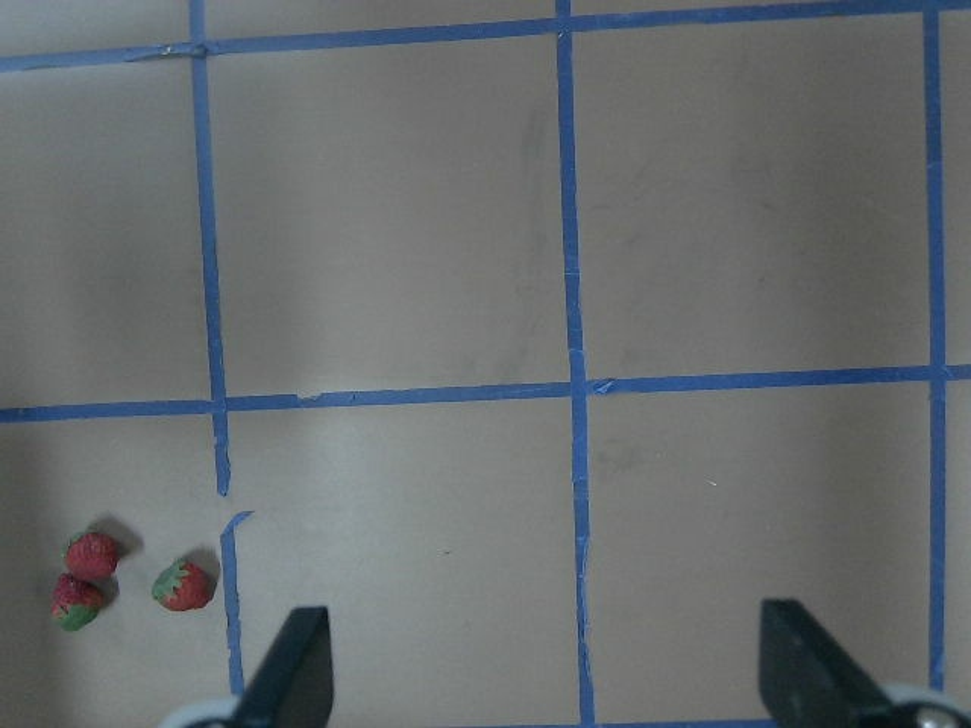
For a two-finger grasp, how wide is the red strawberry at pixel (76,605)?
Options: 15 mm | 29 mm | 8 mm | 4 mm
29 mm
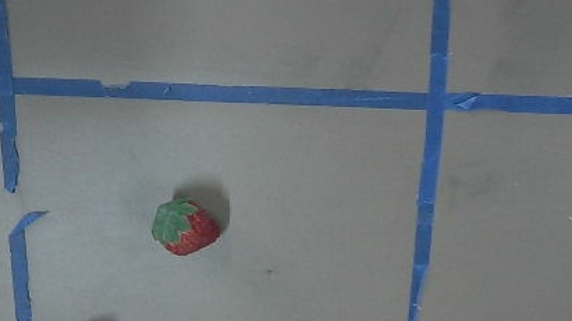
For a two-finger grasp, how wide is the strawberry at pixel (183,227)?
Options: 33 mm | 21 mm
33 mm
